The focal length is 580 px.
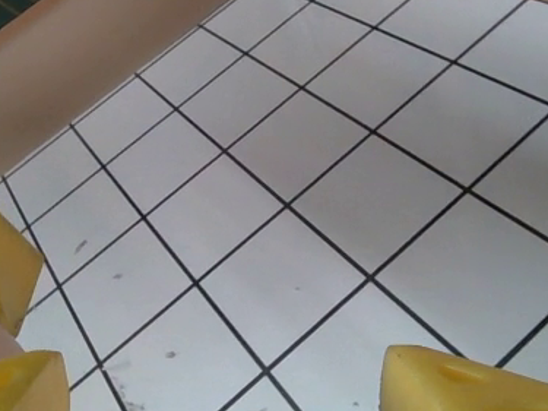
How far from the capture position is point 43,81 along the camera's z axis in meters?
0.696

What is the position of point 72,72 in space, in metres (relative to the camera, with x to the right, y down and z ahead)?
(-0.260, -0.171, 0.714)

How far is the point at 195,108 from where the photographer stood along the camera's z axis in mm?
608

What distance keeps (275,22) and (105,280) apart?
34.6 cm

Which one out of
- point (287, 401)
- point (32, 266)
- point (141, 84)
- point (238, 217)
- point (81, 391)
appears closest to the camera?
point (32, 266)

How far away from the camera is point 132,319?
1.558 feet

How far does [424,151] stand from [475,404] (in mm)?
425

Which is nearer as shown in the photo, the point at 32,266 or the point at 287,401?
the point at 32,266

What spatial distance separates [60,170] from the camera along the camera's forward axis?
62.2 cm

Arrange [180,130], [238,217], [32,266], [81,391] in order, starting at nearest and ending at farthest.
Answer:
[32,266], [81,391], [238,217], [180,130]

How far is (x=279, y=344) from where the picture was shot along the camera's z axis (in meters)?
0.424

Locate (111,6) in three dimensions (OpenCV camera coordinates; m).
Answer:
(-0.206, -0.253, 0.703)

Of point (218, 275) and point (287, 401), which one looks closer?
point (287, 401)

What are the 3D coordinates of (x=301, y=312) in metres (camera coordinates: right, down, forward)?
(0.019, 0.078, 0.434)

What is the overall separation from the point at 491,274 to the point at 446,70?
0.206 m

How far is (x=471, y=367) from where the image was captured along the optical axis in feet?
0.280

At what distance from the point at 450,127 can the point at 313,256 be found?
157mm

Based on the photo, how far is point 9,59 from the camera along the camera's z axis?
0.657m

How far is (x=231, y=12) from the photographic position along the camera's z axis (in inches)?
27.34

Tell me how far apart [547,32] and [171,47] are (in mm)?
404

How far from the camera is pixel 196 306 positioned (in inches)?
18.25

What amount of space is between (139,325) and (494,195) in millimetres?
292

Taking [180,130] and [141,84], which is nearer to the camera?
[180,130]
